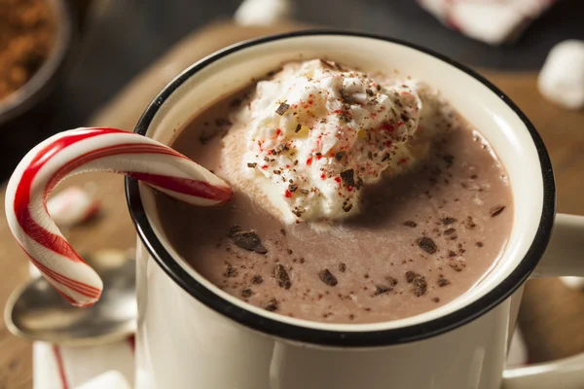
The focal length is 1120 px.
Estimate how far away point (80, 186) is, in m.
0.34
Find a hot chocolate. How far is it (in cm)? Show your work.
Location: (373, 216)
Edges: (157, 201), (510, 204)
Apparent span = sqrt((510 - 157)^2 + (204 - 201)^2) = 353 px
Real span: about 7.5 cm
Distance = focal length * real span / apparent span = 1120 * 7.5 / 353 = 23.8 cm
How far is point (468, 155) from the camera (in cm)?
25.8
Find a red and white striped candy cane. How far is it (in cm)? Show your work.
Location: (92, 159)
Edges: (13, 233), (180, 154)
Apparent span = sqrt((180 - 13)^2 + (233 - 154)^2) = 185 px
Real span: about 3.7 cm
Distance = focal length * real span / apparent span = 1120 * 3.7 / 185 = 22.4 cm
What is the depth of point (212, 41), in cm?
39.0
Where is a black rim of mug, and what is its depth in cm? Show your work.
Location: (345, 335)
Edges: (128, 204), (543, 251)
Apparent span = sqrt((543 - 128)^2 + (251 - 204)^2) = 418 px
Real span: about 7.8 cm
Distance = focal length * real span / apparent span = 1120 * 7.8 / 418 = 20.9 cm
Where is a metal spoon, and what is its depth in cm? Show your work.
Location: (74, 321)
Edges: (7, 326), (134, 292)
Apparent span = sqrt((134 - 7)^2 + (326 - 292)^2) = 131 px
Real span: about 3.6 cm
Distance = focal length * real span / apparent span = 1120 * 3.6 / 131 = 30.8 cm
